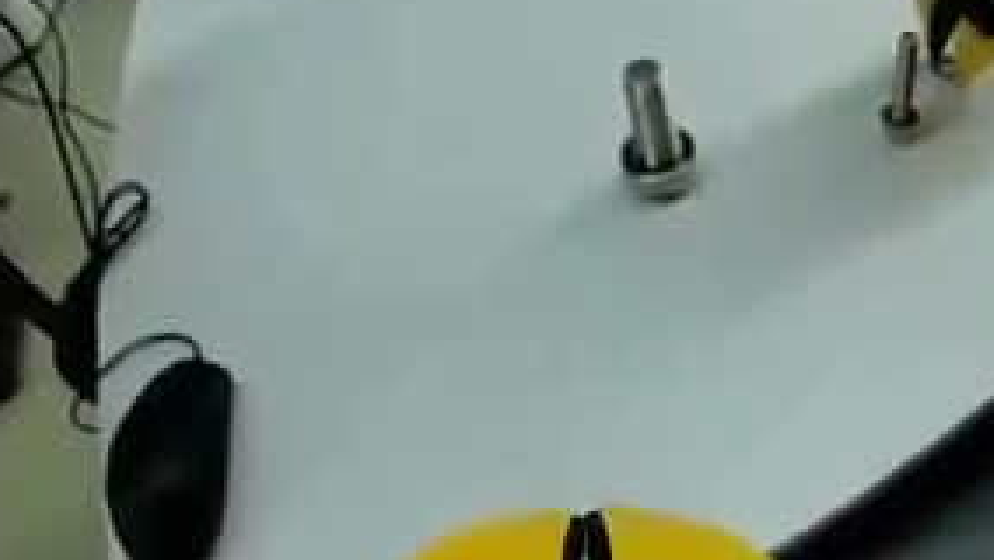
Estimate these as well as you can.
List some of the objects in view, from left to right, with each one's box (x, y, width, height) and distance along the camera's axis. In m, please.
metal bolt: [623, 60, 73, 140]; 0.335 m
metal bolt: [882, 32, 42, 108]; 0.335 m

